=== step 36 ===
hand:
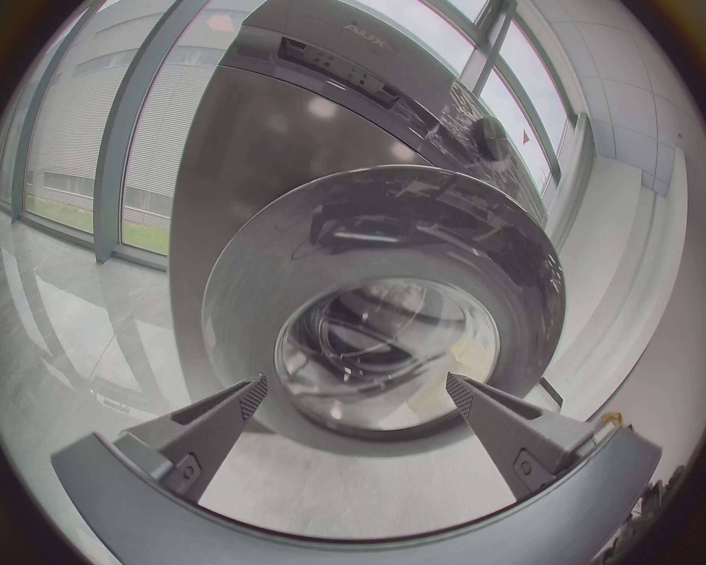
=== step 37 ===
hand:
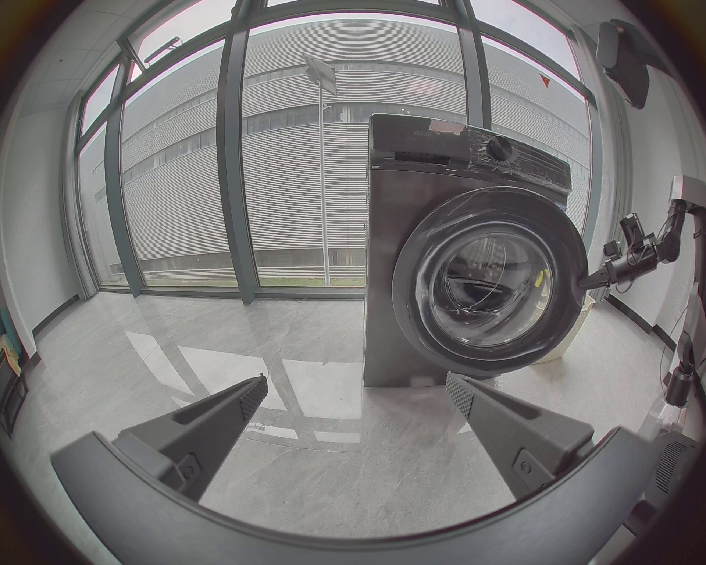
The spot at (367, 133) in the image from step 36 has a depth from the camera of 149 mm.
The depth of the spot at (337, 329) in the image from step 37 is 1005 mm.
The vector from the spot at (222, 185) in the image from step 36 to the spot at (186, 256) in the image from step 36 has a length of 85 mm.
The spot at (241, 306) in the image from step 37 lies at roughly 1203 mm from the camera.
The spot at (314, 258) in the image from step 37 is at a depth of 1260 mm.
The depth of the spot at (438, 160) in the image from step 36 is 174 mm.
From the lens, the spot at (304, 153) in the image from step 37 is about 973 mm away.
